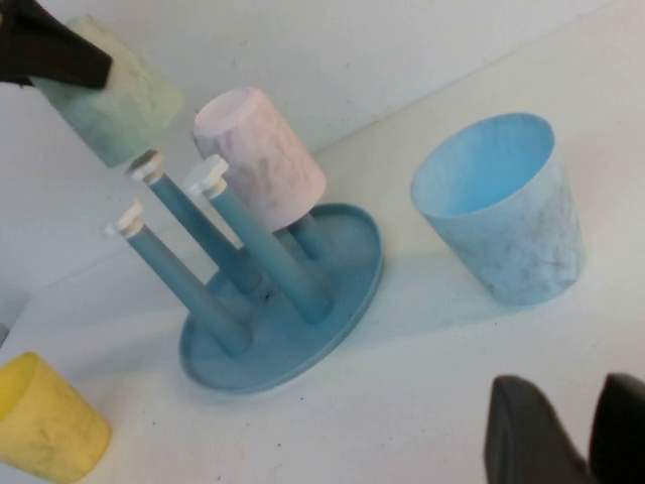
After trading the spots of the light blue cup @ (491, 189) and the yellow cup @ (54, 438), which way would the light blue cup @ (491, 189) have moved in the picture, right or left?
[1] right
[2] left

2

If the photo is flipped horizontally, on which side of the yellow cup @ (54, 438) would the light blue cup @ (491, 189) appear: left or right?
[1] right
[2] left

2

